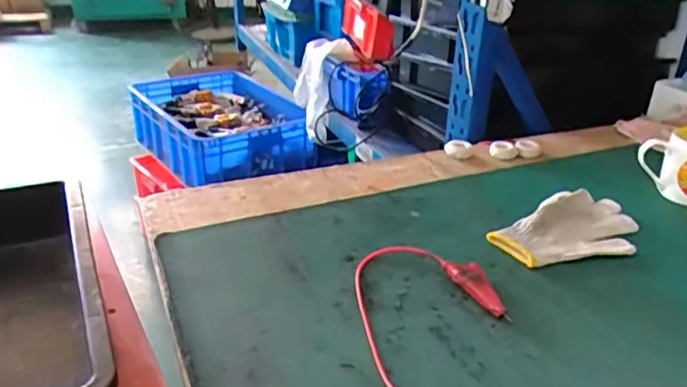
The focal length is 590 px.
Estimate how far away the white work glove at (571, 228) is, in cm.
73.8
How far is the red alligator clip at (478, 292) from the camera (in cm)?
62.1
